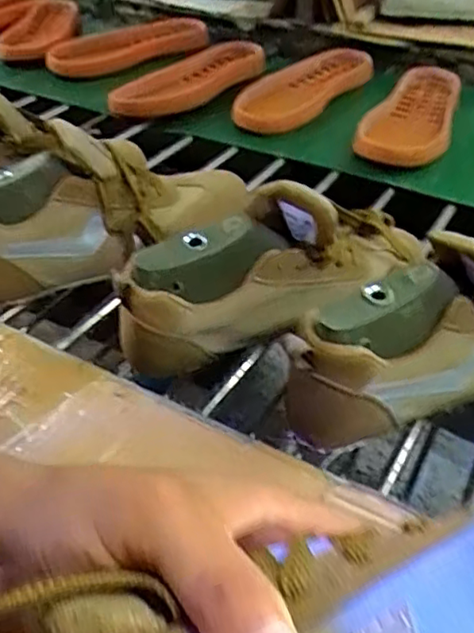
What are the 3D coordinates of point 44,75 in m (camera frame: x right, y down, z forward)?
(-0.318, -0.396, 1.028)

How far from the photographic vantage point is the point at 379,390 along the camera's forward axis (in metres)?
0.398

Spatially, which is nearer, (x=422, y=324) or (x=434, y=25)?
(x=422, y=324)

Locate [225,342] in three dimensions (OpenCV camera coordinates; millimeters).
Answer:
(-9, 20, 483)

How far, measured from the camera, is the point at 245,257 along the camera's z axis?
1.504 feet

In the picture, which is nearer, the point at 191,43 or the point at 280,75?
the point at 280,75

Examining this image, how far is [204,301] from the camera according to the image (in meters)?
0.461

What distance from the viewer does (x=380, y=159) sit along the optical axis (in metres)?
0.759

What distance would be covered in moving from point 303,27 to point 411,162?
1.551ft

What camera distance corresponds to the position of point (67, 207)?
1.780 feet

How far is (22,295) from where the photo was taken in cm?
56.1

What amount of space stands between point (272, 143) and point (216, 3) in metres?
0.418

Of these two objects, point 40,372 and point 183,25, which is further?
point 183,25

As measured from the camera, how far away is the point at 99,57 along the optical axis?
1.062 metres

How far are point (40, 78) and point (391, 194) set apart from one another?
0.647 metres

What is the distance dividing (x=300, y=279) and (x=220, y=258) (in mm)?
67

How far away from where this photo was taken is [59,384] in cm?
44.1

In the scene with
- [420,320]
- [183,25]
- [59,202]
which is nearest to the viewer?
[420,320]

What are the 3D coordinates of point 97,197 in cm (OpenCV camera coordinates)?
(-12.5, -10.6, 55.5)

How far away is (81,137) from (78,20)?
85.1 cm

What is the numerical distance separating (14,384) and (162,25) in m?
0.848

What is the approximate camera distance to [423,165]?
30.11 inches

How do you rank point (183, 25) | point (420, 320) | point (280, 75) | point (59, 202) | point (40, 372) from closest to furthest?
point (420, 320), point (40, 372), point (59, 202), point (280, 75), point (183, 25)
